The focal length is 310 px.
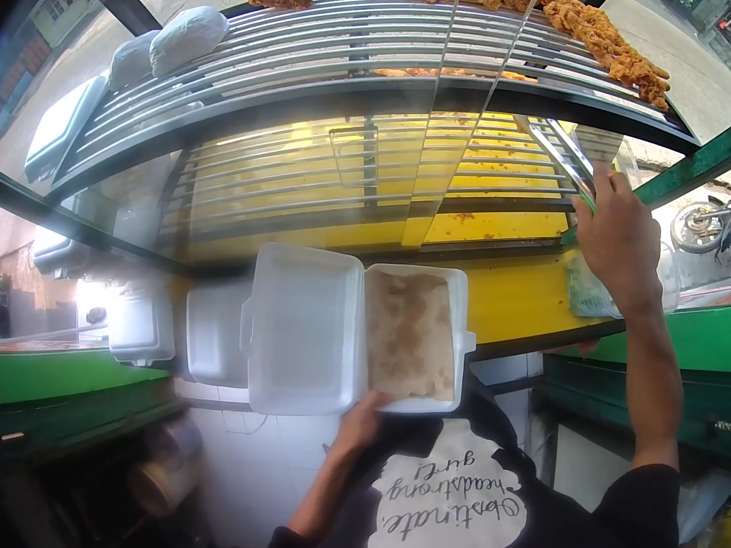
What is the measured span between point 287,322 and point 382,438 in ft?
0.603

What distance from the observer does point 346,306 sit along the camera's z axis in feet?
1.218

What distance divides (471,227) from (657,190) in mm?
289

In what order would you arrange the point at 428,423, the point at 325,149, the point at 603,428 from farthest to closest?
the point at 603,428 → the point at 325,149 → the point at 428,423

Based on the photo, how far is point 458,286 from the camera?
36.9cm

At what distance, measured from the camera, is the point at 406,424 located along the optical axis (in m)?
0.344

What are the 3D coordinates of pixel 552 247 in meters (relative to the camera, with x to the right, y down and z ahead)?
(0.326, -0.048, 0.459)

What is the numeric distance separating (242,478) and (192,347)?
1.321 m

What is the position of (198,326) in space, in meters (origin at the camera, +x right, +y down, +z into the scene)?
(-0.264, 0.080, 0.421)

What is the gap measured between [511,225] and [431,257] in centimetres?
14.8

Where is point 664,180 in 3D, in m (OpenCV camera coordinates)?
(0.309, -0.102, 0.189)

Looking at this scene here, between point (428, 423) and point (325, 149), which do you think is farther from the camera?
point (325, 149)

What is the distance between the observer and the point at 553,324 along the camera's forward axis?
453 mm

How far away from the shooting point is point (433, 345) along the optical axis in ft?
1.264

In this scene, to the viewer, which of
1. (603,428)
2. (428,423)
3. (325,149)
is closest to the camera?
(428,423)

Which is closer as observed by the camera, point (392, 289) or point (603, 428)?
point (392, 289)

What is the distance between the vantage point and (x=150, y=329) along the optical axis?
0.417 m

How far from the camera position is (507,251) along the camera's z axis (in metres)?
0.455

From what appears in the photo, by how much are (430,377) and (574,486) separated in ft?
3.485

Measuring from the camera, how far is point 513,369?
47.36 inches

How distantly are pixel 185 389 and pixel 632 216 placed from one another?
5.157 feet

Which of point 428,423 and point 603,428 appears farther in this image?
point 603,428

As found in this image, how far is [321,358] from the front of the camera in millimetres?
358
